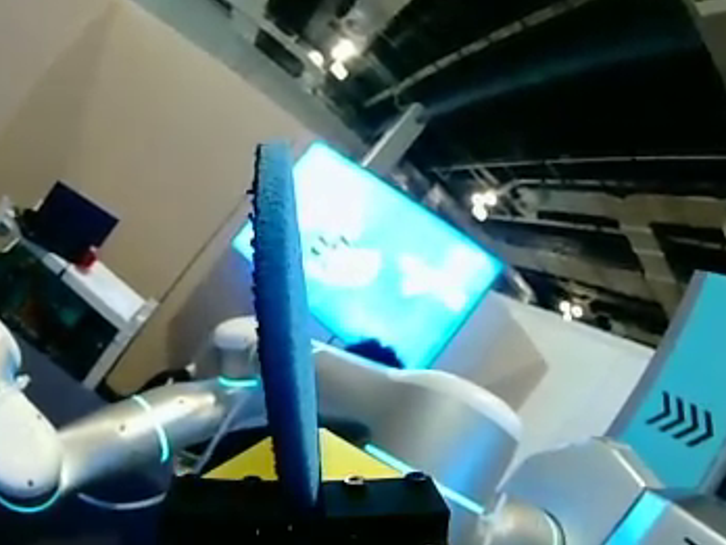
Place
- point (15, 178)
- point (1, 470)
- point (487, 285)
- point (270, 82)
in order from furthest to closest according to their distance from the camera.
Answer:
point (270, 82) → point (15, 178) → point (487, 285) → point (1, 470)

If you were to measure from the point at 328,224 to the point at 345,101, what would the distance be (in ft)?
22.969

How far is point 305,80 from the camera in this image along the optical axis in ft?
26.130

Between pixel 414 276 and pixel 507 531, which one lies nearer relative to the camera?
pixel 507 531

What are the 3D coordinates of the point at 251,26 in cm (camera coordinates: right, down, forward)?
(-198.6, -465.3, 720.5)

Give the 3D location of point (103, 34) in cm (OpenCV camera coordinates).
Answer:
(-144.1, -137.1, 192.9)

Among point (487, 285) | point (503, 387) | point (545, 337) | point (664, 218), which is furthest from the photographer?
point (664, 218)

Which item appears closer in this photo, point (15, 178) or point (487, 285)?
point (487, 285)

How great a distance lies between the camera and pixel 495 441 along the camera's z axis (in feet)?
1.080

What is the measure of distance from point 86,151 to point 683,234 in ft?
24.149

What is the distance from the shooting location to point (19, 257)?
147.1 cm

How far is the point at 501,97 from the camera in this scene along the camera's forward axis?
19.549 feet

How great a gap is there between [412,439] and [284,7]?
25.618 feet

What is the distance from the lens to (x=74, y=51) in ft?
6.197

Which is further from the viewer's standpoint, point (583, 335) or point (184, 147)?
point (583, 335)

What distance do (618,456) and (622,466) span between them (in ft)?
0.060

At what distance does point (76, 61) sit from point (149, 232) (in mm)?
1130

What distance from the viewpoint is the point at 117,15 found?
1.938m

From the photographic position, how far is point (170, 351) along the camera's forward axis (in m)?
2.031

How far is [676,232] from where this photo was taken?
5.569m

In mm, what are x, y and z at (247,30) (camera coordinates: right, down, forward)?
(-2091, -4625, 7301)

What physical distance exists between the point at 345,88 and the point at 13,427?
27.693ft

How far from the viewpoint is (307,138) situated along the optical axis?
2230 millimetres
